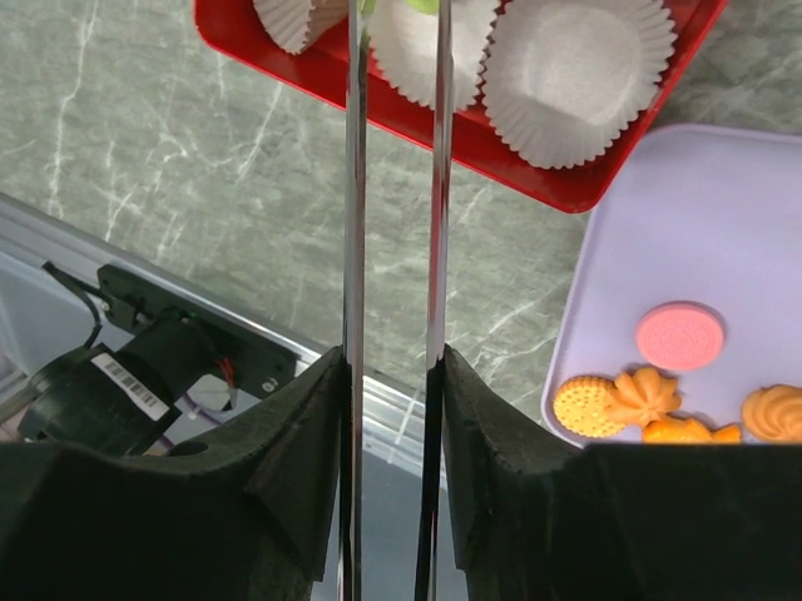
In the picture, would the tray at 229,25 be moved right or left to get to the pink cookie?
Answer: right
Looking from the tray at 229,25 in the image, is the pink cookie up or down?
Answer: down
